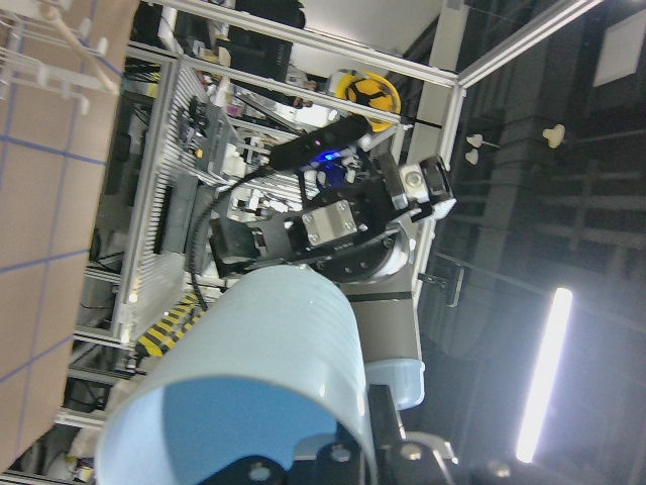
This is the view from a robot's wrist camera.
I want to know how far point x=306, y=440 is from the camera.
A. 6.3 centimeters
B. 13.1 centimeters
B. 13.1 centimeters
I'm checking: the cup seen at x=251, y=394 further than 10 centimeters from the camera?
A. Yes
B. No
A. Yes
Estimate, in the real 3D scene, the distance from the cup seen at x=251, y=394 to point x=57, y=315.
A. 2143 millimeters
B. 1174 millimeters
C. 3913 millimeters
B. 1174 millimeters
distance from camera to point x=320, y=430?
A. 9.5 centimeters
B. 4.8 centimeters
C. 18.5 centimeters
C. 18.5 centimeters
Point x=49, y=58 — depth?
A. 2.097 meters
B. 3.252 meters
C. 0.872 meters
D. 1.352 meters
C. 0.872 meters
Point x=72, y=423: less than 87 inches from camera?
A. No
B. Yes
B. Yes
